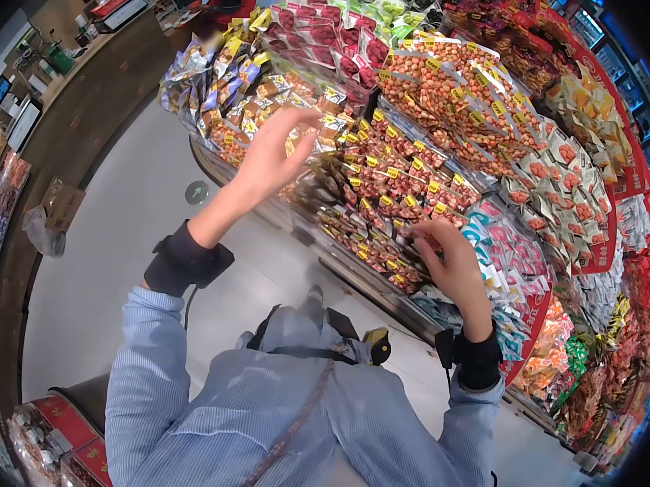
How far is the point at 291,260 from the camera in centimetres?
140.8

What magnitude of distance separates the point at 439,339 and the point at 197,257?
358 millimetres

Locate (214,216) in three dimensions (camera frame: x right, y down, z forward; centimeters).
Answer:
(-12.5, -3.1, 26.5)

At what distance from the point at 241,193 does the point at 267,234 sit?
1.19 m

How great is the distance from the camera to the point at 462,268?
0.830 ft

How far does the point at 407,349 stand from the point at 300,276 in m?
0.75

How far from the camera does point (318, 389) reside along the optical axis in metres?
0.27

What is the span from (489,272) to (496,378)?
21.4 centimetres

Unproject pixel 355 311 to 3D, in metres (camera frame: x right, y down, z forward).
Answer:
(0.168, 0.363, 1.303)

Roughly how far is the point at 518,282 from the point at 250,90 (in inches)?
29.76

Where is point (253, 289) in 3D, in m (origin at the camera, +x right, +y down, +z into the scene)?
(-0.457, 0.297, 1.540)

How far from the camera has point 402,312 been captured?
25.63 inches

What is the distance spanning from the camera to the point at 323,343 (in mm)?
440

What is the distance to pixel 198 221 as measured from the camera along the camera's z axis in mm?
269

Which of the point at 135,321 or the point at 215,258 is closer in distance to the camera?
the point at 135,321

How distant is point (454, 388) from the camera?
307 mm

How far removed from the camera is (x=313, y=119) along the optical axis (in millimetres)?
264

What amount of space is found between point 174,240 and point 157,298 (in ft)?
0.26

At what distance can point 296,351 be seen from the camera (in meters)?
0.41
